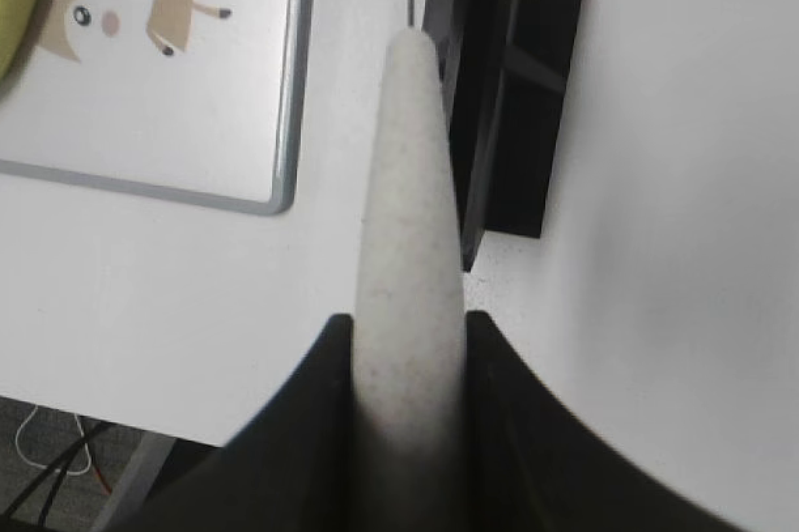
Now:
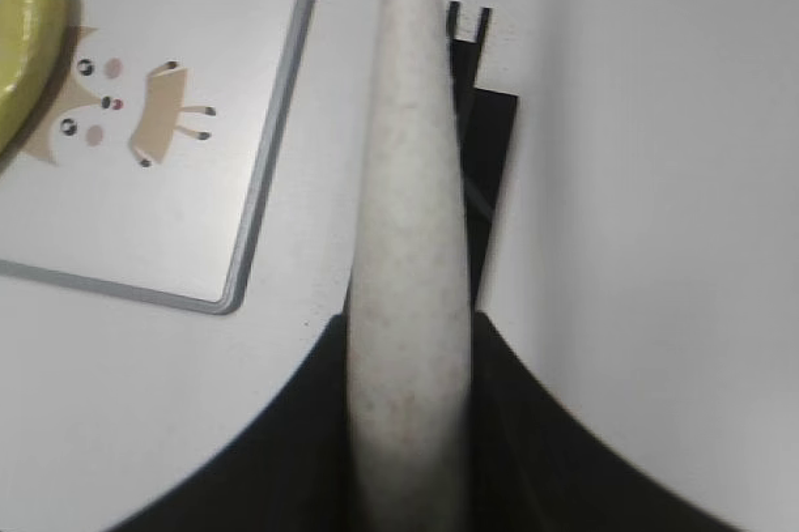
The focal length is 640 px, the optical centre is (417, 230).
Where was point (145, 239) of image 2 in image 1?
[182, 138]
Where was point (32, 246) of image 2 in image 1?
[71, 152]
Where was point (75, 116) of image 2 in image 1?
[86, 3]
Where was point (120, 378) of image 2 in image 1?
[183, 281]
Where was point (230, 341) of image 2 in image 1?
[285, 241]
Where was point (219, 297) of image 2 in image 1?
[267, 197]
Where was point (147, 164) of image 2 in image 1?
[170, 52]
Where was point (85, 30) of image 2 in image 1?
out of view
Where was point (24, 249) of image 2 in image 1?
[64, 155]
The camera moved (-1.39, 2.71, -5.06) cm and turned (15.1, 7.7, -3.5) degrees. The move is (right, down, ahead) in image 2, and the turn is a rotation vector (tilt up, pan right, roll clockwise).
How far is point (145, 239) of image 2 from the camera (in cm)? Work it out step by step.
In image 1: (182, 138)
Lens distortion: small
Corrected for the turn = (182, 138) rotated by (-15.1, -7.7, 3.5) degrees = (81, 290)
Parallax in x = 81 - 145 = -64 px
Pixels from centre = 81 - 417 = -336 px
Depth = (focal length · move right - pixels from centre · move ahead) / parallax = (640 · (-1.39) - (-336) · (-5.06)) / (-64) = (-889.6 - 1700.16) / (-64) = -2589.76 / (-64) = 40.5 cm
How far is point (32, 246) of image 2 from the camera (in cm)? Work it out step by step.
In image 1: (71, 152)
Lens distortion: small
Corrected for the turn = (71, 152) rotated by (-15.1, -7.7, 3.5) degrees = (-48, 297)
Parallax in x = -48 - 32 = -80 px
Pixels from centre = -48 - 417 = -465 px
Depth = (focal length · move right - pixels from centre · move ahead) / parallax = (640 · (-1.39) - (-465) · (-5.06)) / (-80) = (-889.6 - 2352.9) / (-80) = -3242.5 / (-80) = 40.5 cm
